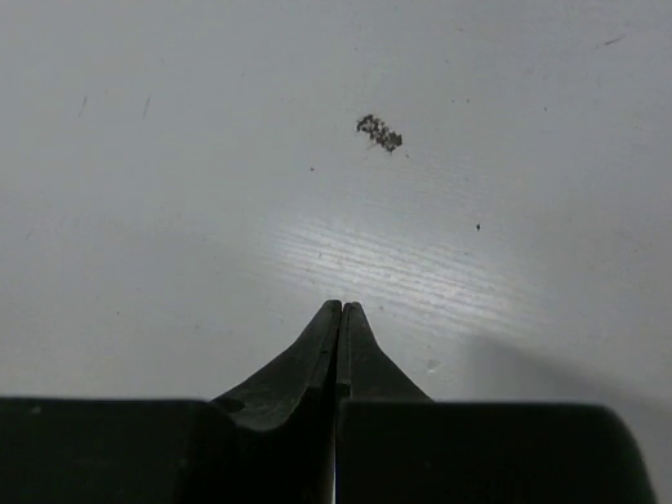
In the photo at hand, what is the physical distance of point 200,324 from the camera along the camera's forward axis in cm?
29.7

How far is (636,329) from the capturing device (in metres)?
0.199

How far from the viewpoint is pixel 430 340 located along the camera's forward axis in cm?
23.6

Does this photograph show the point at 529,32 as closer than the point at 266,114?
Yes

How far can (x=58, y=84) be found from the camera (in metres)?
0.393

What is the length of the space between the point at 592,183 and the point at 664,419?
100 mm

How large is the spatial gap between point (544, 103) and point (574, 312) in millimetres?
97

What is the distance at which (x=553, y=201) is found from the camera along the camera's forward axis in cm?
22.1

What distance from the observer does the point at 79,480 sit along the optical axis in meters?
0.031

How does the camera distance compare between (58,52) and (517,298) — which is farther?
(58,52)

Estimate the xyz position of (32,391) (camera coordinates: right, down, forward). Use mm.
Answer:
(-205, 94, 350)

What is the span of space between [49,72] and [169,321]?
9.36 inches

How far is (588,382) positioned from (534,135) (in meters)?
0.112

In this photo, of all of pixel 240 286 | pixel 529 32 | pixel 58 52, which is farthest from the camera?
pixel 58 52

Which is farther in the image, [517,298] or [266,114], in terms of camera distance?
[266,114]

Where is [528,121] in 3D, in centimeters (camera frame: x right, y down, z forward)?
(9.0, -6.1, 23.2)

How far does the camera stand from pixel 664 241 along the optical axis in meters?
0.199

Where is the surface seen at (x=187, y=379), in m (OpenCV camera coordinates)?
(-0.085, 0.073, 0.294)

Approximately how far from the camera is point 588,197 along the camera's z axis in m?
0.215

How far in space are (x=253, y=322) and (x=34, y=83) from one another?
287mm

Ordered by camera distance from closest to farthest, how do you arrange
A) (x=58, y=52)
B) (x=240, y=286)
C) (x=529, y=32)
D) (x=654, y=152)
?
1. (x=654, y=152)
2. (x=529, y=32)
3. (x=240, y=286)
4. (x=58, y=52)

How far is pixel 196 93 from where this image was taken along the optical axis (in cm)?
32.8
